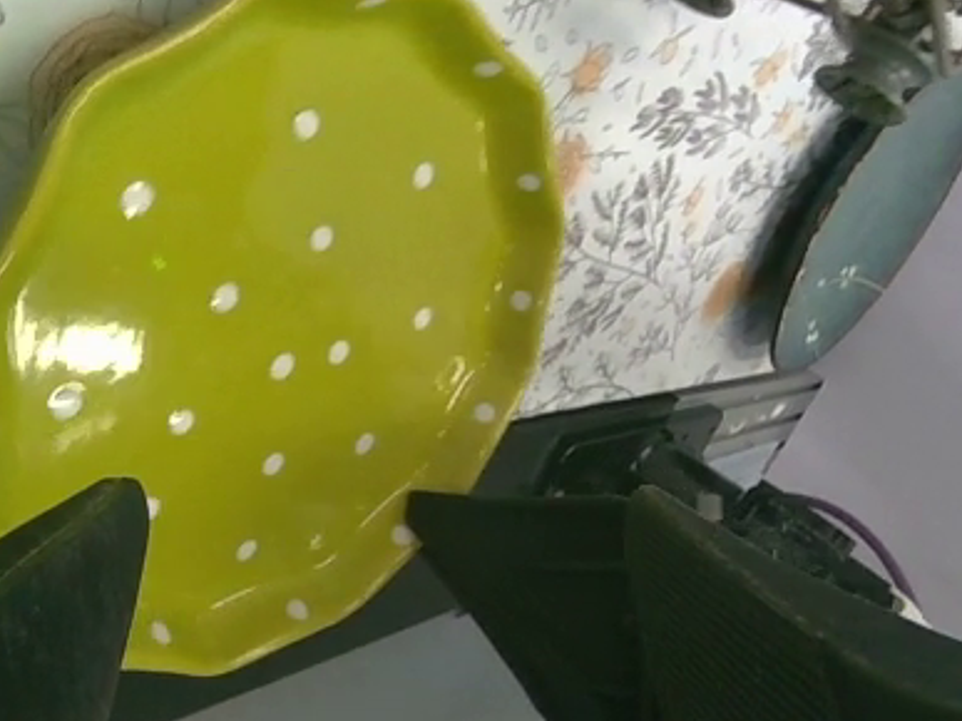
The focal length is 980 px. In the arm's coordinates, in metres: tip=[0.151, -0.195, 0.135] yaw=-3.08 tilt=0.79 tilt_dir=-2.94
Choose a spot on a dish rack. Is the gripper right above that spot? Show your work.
Dish rack: at (911, 21)
Spot straight below the gripper: (32, 218)
Gap right in the image ≈ 0.221 m
Gap up in the image ≈ 0.000 m
Image right, in the arm's axes = (cos(yaw), sin(yaw)) = (cos(-3.08), sin(-3.08)) = (-0.998, -0.062)
Image up, in the arm's axes = (-sin(yaw), cos(yaw)) = (0.062, -0.998)
Move = gap right × image right + gap up × image up = 0.221 × (-0.998, -0.062) + 0.000 × (0.062, -0.998) = (-0.221, -0.014) m
New position = tip + move = (0.151, -0.195) + (-0.221, -0.014) = (-0.070, -0.209) m
Distance to move = √((-0.221)² + (-0.014)²) = 0.221 m
Lined up (within 0.02 m)? 0.221 ≥ 0.02, so no
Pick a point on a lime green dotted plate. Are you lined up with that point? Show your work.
Lime green dotted plate: at (259, 302)
Spot straight below the gripper: (32, 218)
Gap right in the image ≈ 0.054 m
Gap up in the image ≈ -0.053 m
Image right, in the arm's axes = (cos(yaw), sin(yaw)) = (cos(-3.08), sin(-3.08)) = (-0.998, -0.062)
Image up, in the arm's axes = (-sin(yaw), cos(yaw)) = (0.062, -0.998)
Move = gap right × image right + gap up × image up = 0.054 × (-0.998, -0.062) + (-0.053) × (0.062, -0.998) = (-0.057, 0.050) m
New position = tip + move = (0.151, -0.195) + (-0.057, 0.050) = (0.094, -0.145) m
Distance to move = √((-0.057)² + 0.050²) = 0.076 m
Lined up (within 0.02 m)? 0.076 ≥ 0.02, so no
